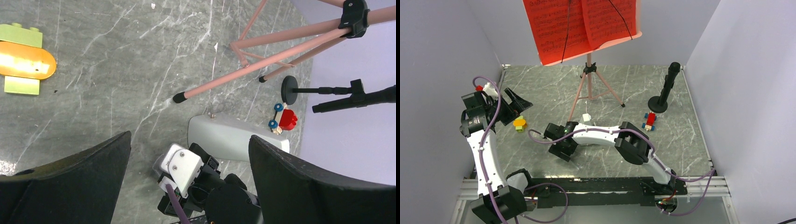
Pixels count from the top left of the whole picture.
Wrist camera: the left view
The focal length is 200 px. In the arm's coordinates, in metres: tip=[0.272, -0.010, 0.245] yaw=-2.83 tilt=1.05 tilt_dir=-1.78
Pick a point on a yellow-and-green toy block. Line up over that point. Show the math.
Yellow-and-green toy block: pixel (25, 65)
Going straight down, the gripper lands at: (98, 119)
Error right in the image ~ -0.090 m
Error up in the image ~ 0.069 m
Image right, in the arm's axes = (cos(yaw), sin(yaw)) = (cos(-2.83), sin(-2.83)) = (-0.952, -0.307)
Image up, in the arm's axes = (-sin(yaw), cos(yaw)) = (0.307, -0.952)
Move = error right * image right + error up * image up = -0.090 * (-0.952, -0.307) + 0.069 * (0.307, -0.952) = (0.107, -0.038) m
New position = tip + move = (0.272, -0.010) + (0.107, -0.038) = (0.379, -0.048) m
Distance to move = sqrt(0.107**2 + (-0.038)**2) = 0.114 m
Already lined up (within 0.02 m)? 0.114 >= 0.02, so no
